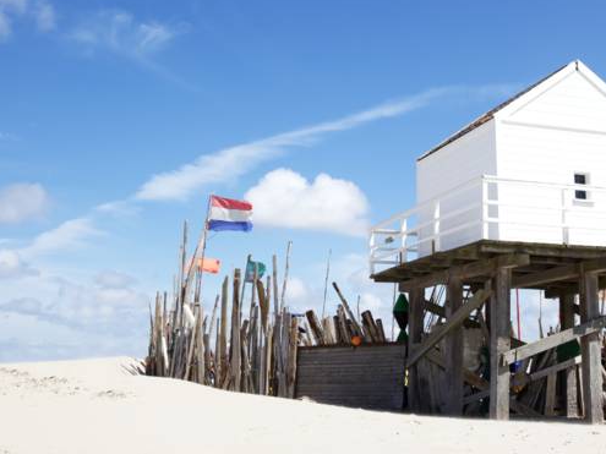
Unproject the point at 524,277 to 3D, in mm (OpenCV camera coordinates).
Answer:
(5200, 1179, 21311)

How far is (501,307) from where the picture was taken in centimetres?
1868

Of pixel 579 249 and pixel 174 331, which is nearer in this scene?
pixel 579 249

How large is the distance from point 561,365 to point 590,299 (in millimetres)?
2672

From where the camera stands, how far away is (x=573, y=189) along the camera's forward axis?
18603mm

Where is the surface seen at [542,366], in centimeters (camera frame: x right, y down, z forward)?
(598, 348, 2264)

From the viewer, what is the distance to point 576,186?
1851cm

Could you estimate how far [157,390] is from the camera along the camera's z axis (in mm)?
18765

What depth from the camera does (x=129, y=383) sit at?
1971 centimetres

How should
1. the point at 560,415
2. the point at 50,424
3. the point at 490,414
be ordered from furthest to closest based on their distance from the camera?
the point at 560,415
the point at 490,414
the point at 50,424

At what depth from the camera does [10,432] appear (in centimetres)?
1488

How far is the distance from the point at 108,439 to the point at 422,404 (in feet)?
32.1

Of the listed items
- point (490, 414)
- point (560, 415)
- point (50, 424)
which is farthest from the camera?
point (560, 415)

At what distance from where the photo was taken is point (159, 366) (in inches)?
999

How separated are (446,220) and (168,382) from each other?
746 centimetres

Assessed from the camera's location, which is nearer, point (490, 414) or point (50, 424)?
point (50, 424)

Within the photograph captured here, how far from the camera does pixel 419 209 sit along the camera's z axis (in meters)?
20.6

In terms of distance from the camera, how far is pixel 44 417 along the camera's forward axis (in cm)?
1592

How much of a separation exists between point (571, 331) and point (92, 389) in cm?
982

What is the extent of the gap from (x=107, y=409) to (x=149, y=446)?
297cm

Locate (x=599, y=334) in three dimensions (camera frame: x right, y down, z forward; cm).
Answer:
(618, 225, 1892)

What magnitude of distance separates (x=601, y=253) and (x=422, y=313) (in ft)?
17.9
